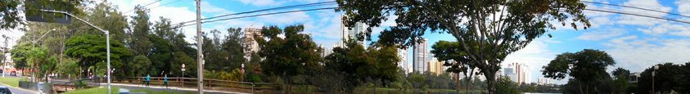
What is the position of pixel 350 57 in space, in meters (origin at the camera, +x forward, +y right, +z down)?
(15.06, 0.17, 0.27)

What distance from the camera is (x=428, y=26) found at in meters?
16.5

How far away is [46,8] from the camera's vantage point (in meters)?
12.7

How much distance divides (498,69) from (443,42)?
2315mm

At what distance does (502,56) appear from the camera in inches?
607

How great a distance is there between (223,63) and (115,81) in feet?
7.21

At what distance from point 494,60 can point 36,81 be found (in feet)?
38.7

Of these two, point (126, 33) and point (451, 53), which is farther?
point (451, 53)

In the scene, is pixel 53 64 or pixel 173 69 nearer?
pixel 173 69

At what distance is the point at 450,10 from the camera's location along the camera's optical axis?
15414mm

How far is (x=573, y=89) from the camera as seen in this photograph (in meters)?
18.8

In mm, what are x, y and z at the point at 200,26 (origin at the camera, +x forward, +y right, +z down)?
(11878, -2765, -397)

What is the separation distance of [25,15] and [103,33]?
2205 mm

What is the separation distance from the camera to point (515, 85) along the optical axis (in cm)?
1435

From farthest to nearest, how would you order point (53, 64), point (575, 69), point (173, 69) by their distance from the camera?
point (575, 69) > point (53, 64) > point (173, 69)

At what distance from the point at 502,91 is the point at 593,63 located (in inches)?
223

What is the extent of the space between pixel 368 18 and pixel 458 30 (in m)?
2.47

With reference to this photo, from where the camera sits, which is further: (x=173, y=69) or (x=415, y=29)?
(x=415, y=29)

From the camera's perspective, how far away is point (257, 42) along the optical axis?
14.2 meters

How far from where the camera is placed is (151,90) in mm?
9738

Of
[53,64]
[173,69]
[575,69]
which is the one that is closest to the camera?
[173,69]

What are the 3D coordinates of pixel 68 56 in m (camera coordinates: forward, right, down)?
(13.76, -6.00, 0.21)

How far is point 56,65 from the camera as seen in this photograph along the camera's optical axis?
14325 millimetres
